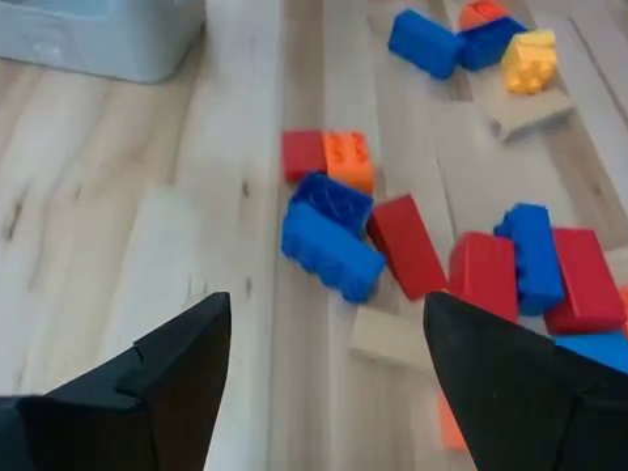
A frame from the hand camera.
Side of the long blue block @ (331, 254) with respect to the end effector: left or right?
Answer: right
fingers to the small red cube-like brick @ (302, 143) how far
Measure in centimeters.
Answer: about 21.3 cm
What is the fingertip distance to the red block @ (590, 313) in centimeters?
Answer: about 20.1 cm
What forward distance along the tool axis separates the fingertips from the long blue block @ (331, 254) in centimeters?
Answer: about 13.1 cm
